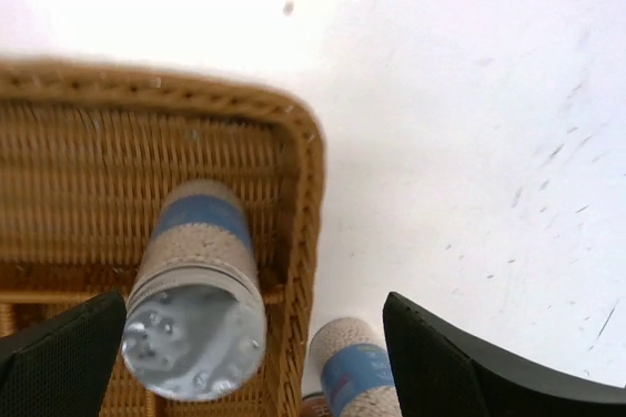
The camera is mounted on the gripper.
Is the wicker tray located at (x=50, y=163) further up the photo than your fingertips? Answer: Yes.
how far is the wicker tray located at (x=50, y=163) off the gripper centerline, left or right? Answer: Seen from the wrist camera, the wicker tray located at (x=50, y=163) is offset from the fingertips by 13.8 cm left.
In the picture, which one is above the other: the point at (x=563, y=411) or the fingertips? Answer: In the picture, the fingertips are above the point at (x=563, y=411).
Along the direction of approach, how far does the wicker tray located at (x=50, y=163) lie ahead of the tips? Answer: The along-axis distance from the fingertips to the wicker tray located at (x=50, y=163) works out to 14.0 cm.
